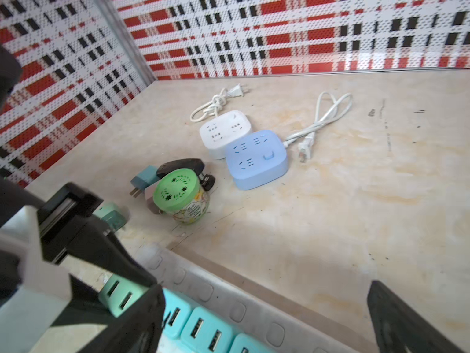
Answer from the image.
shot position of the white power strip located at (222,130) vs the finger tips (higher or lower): higher
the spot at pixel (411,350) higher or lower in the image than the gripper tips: lower
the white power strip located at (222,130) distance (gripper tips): 35.1 cm
